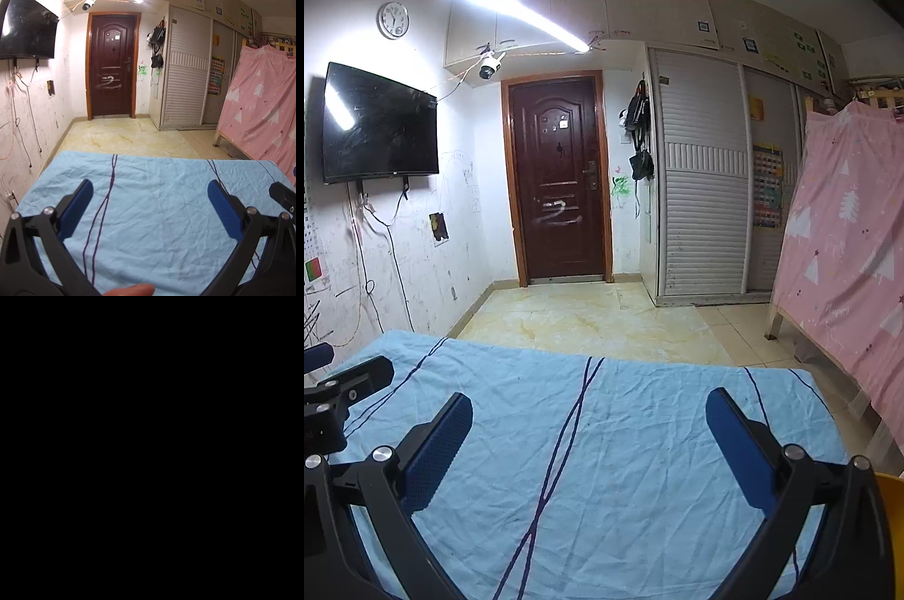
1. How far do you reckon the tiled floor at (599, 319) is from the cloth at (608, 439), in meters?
Approximately 1.84 m
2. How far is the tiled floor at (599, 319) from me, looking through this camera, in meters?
Approximately 2.03 m
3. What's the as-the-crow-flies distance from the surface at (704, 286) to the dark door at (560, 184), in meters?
Approximately 1.52 m
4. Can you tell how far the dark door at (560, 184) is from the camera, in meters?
Approximately 2.39 m
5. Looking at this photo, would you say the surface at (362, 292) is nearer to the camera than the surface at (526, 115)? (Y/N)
Y
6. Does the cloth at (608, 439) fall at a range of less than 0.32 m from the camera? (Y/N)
Y
